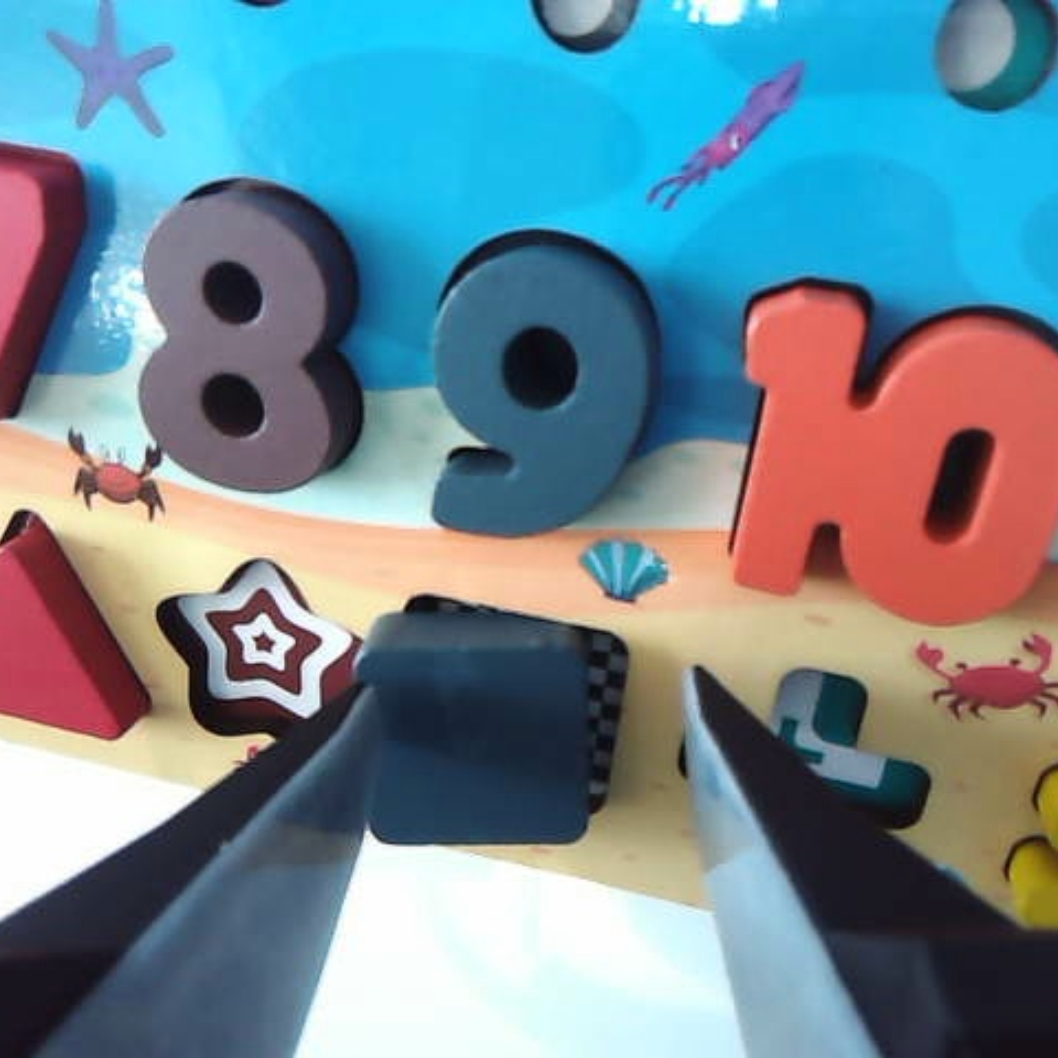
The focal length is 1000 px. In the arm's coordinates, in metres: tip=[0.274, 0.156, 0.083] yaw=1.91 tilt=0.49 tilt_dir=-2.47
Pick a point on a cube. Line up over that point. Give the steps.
Cube: at (481, 724)
Spot straight below the gripper: (529, 703)
Error right in the image ≈ -0.008 m
Error up in the image ≈ -0.004 m
Image right, in the arm's axes = (cos(yaw), sin(yaw)) = (cos(1.91), sin(1.91)) = (-0.333, 0.943)
Image up, in the arm's axes = (-sin(yaw), cos(yaw)) = (-0.943, -0.333)
Move = error right × image right + error up × image up = -0.008 × (-0.333, 0.943) + (-0.004) × (-0.943, -0.333) = (0.006, -0.006) m
New position = tip + move = (0.274, 0.156) + (0.006, -0.006) = (0.280, 0.150) m
Length of the move = √(0.006² + (-0.006)²) = 0.008 m
Lined up to begin with (within 0.02 m)? 0.008 < 0.02, so yes
